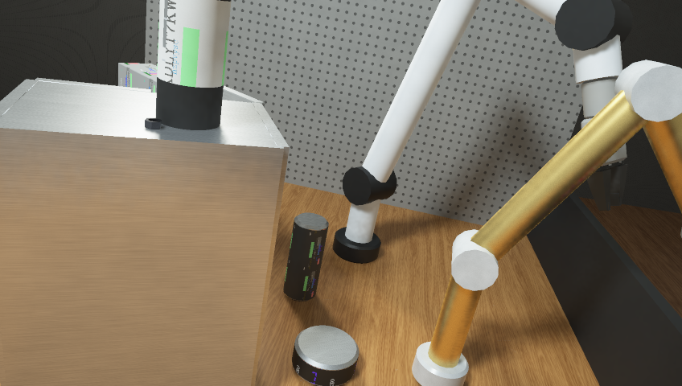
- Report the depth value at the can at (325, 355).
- 24.7 inches.
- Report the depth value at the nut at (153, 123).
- 17.3 inches.
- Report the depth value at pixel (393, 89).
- 44.1 inches.
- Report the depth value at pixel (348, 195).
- 35.5 inches.
